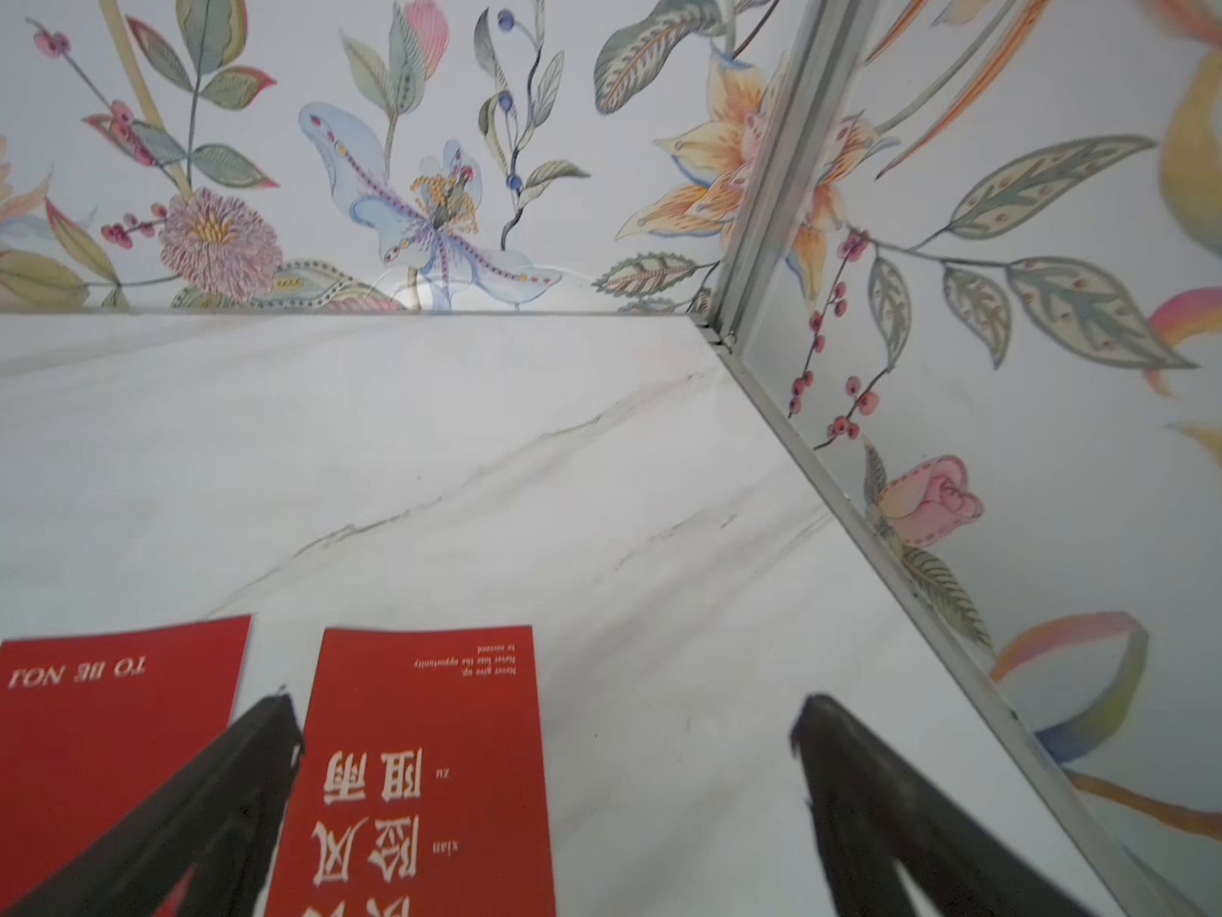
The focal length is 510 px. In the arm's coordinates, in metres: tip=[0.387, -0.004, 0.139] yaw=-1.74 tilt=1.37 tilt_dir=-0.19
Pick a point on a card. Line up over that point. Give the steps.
Card: pixel (418, 807)
Going straight down, the gripper lands at: (509, 911)
Gap right in the image ≈ -0.035 m
Gap up in the image ≈ 0.026 m
Image right, in the arm's axes = (cos(yaw), sin(yaw)) = (cos(-1.74), sin(-1.74)) = (-0.168, -0.986)
Image up, in the arm's axes = (-sin(yaw), cos(yaw)) = (0.986, -0.168)
Move = gap right × image right + gap up × image up = -0.035 × (-0.168, -0.986) + 0.026 × (0.986, -0.168) = (0.032, 0.030) m
Goal = tip + move = (0.387, -0.004) + (0.032, 0.030) = (0.419, 0.026) m
Distance to move = √(0.032² + 0.030²) = 0.044 m
Lined up before the move (within 0.02 m)? 0.044 ≥ 0.02, so no
